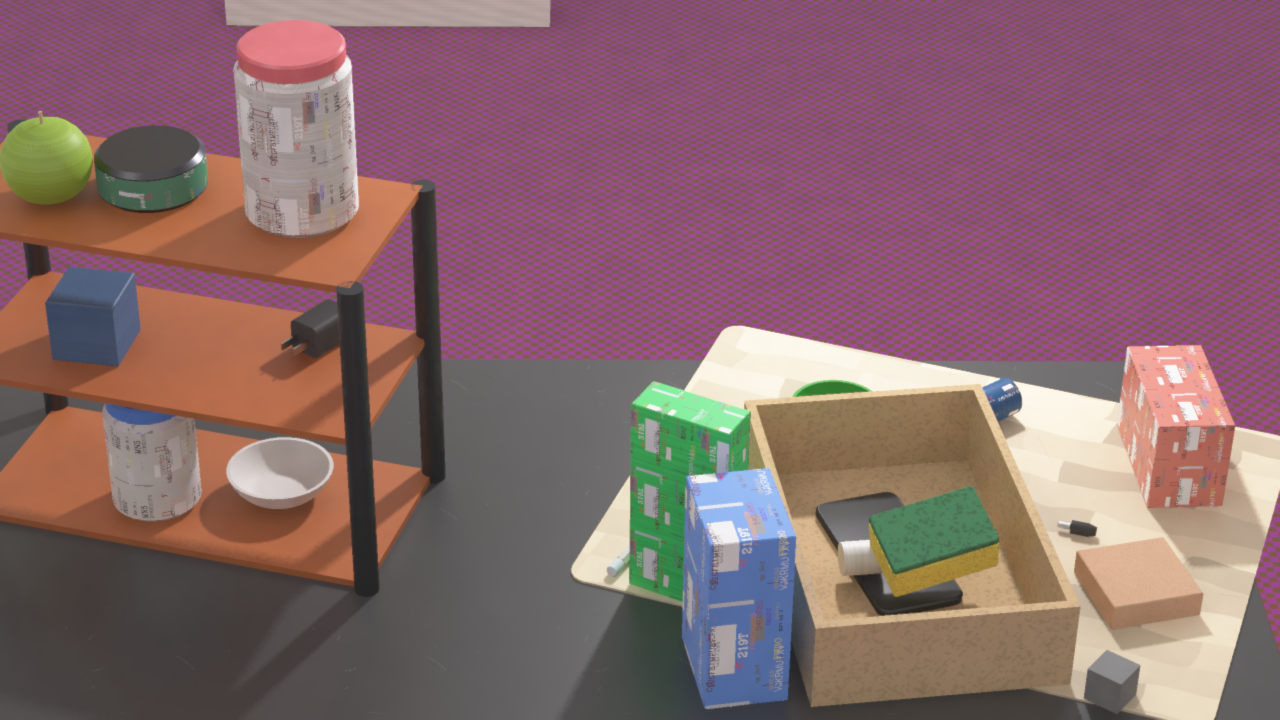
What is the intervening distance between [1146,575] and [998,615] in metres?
0.183

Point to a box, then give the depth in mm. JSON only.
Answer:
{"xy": [662, 469], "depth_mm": 2031}

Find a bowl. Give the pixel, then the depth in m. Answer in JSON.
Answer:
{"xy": [280, 472], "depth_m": 2.216}

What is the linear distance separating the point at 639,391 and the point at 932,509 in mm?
369

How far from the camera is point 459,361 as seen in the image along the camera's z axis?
2379 mm

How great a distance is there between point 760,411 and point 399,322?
1.848m

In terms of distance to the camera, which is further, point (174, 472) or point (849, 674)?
point (174, 472)

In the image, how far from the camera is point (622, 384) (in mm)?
2351

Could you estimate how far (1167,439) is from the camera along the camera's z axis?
2164 millimetres

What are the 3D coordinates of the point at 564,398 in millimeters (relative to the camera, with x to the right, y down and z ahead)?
(-66, 34, 2332)

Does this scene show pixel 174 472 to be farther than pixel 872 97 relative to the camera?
No

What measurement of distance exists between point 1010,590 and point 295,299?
2112 millimetres

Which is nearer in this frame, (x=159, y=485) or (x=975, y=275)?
(x=159, y=485)

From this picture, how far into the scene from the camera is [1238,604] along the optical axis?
2.096 m

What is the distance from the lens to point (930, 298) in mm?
4054

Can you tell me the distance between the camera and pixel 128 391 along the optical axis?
6.817 feet

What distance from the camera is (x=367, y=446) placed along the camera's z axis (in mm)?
2020

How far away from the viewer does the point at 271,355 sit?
2.123 meters

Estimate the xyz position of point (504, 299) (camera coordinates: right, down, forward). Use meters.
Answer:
(-0.206, -0.092, 4.038)
